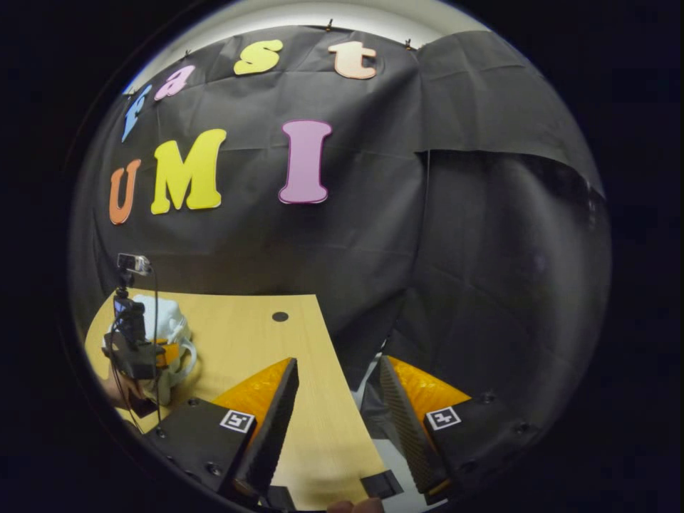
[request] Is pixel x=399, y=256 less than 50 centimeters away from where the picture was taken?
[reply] No
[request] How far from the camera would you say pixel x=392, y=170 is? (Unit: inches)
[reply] 32.1 inches
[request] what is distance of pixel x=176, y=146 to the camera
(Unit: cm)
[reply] 59.0 centimeters
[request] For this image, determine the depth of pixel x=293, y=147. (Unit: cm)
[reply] 70.0 centimeters
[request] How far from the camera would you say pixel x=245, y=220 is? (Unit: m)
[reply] 0.743 meters
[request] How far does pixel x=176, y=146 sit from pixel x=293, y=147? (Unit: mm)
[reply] 441 millimeters
